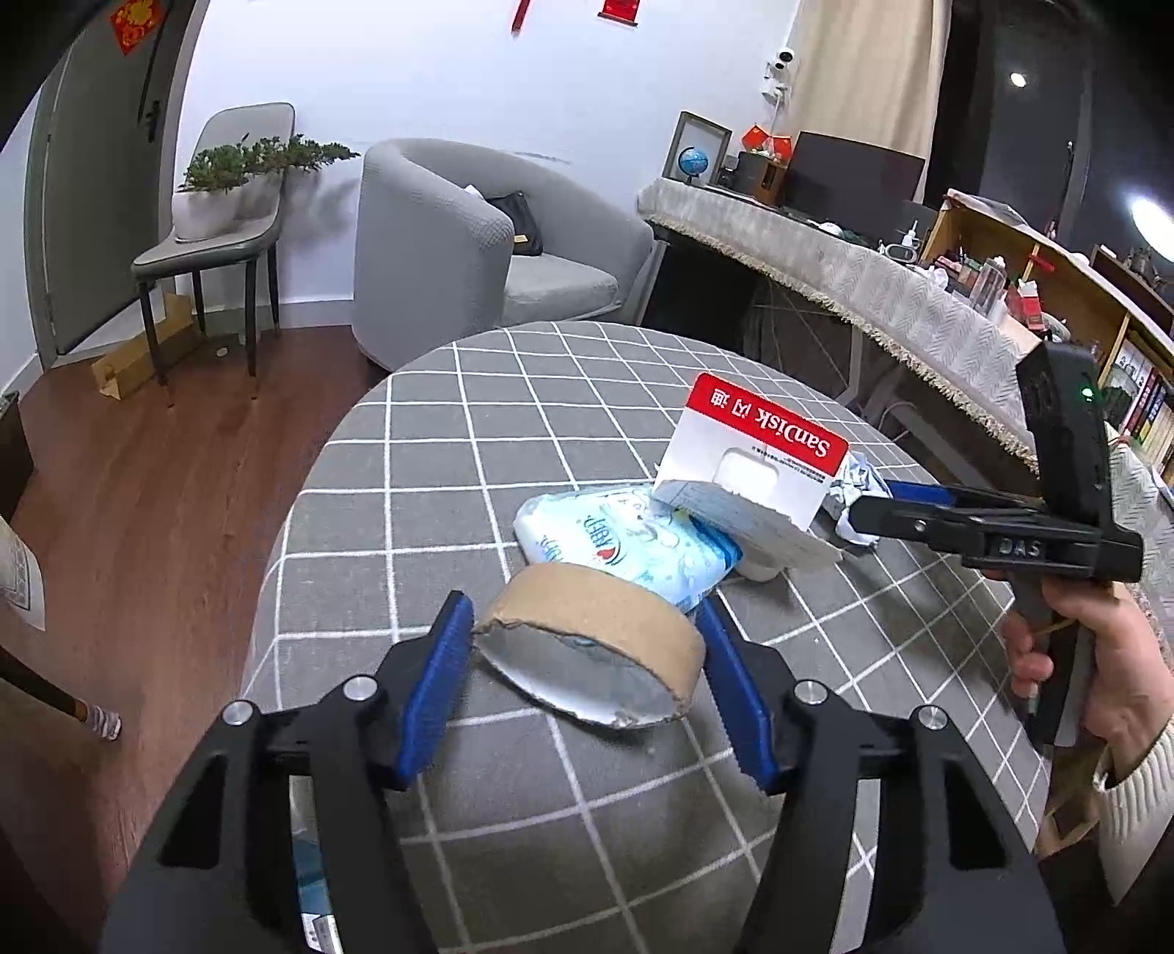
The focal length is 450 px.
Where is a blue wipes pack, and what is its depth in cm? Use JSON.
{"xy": [624, 544], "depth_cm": 15.0}
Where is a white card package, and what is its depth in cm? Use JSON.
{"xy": [756, 470], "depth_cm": 18.8}
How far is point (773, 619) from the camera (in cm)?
16.8
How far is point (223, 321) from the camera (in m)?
1.11
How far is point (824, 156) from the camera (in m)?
1.13
